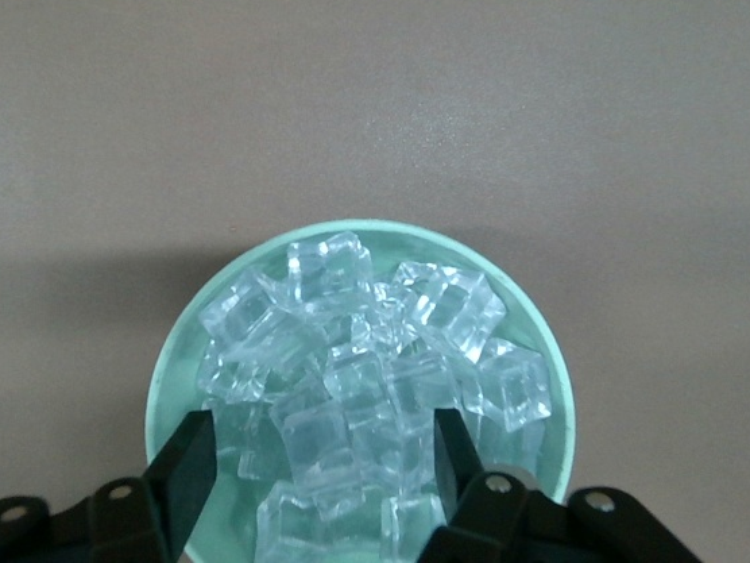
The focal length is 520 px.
Compared with the fingertips, the pale green round bowl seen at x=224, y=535 sits off to the side by 3.4 centimeters to the left.
For the jaws to point directly at the pale green round bowl, the camera frame direction is down.
The gripper's remaining advance to be level with the pale green round bowl is 0.6 centimeters.
